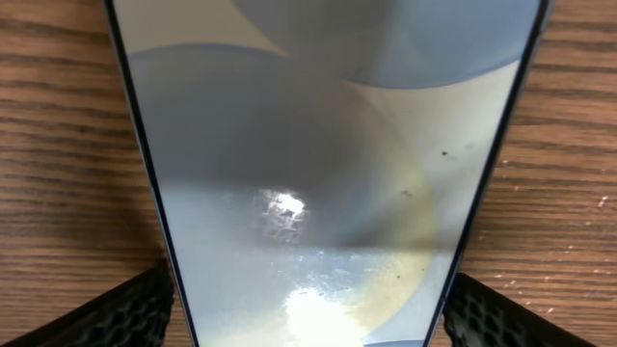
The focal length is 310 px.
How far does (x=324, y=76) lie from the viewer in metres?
0.064

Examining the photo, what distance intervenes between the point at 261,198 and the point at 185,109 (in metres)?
0.027

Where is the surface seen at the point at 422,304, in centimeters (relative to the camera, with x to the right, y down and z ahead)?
(3.5, 4.0, 9.6)

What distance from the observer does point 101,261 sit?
94 mm

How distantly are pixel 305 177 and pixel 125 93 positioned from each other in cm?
4.4

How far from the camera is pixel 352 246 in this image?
0.085 m

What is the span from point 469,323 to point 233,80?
0.274 feet

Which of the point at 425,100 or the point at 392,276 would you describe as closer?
the point at 425,100

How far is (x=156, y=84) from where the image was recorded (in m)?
0.065

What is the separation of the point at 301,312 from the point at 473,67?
8.2 centimetres

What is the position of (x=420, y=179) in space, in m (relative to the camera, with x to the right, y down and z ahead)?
(0.027, 0.001, 0.075)

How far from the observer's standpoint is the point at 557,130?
0.241 ft

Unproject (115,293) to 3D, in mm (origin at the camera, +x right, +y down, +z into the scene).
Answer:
(-45, 28, 72)

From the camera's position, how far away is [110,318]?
0.067m

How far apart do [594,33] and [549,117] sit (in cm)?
1.8

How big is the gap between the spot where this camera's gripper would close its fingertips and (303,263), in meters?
0.011

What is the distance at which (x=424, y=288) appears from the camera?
0.306 ft

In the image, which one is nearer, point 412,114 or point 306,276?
point 412,114

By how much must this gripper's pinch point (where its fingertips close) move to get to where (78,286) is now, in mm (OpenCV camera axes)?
(-73, 2, 4)

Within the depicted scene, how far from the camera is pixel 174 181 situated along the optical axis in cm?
7.6

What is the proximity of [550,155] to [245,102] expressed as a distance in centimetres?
7.5

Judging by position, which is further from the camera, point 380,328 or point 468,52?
point 380,328

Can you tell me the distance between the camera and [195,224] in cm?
8.2

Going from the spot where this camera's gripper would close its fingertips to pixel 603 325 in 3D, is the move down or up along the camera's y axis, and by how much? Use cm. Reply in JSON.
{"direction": "down", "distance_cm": 1.9}

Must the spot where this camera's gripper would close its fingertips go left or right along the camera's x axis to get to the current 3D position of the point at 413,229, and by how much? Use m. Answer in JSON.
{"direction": "right", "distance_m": 0.028}
